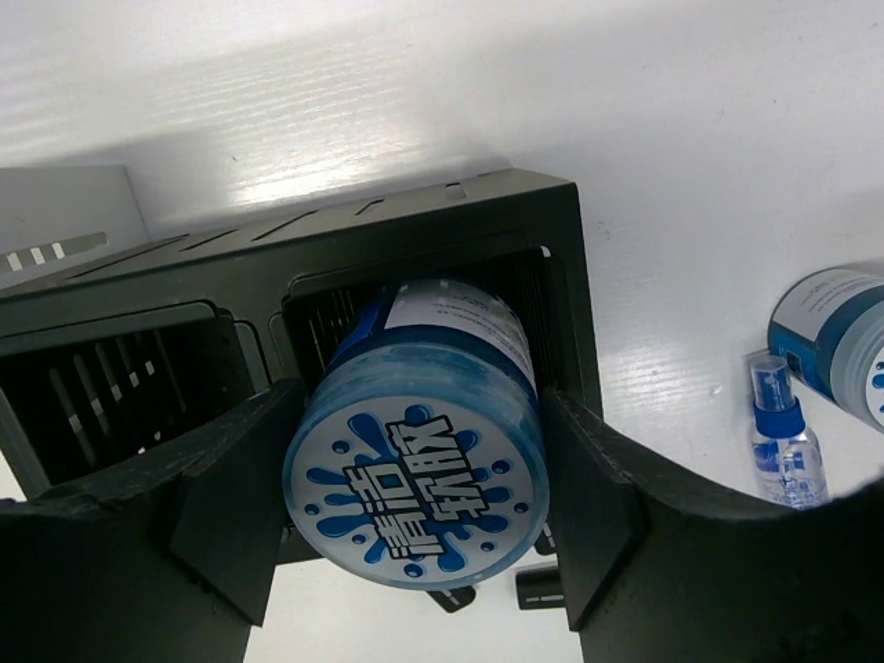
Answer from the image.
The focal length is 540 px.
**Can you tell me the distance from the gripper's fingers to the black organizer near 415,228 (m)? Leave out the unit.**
0.046

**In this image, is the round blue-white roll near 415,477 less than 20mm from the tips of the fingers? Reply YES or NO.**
NO

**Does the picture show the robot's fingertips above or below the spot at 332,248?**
below

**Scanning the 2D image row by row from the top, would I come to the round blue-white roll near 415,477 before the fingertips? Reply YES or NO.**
NO

